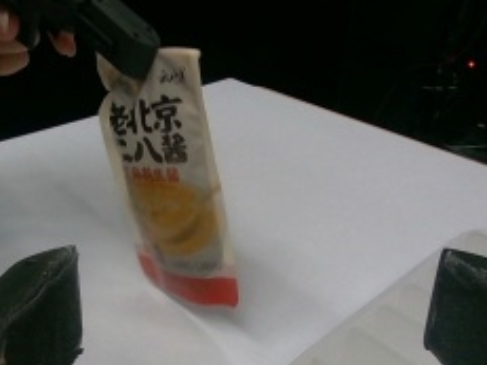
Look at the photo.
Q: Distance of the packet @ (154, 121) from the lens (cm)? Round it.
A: The packet @ (154, 121) is at a depth of 25 centimeters.
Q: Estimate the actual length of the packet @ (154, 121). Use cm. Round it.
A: Physically, the packet @ (154, 121) is about 14 centimeters in length.
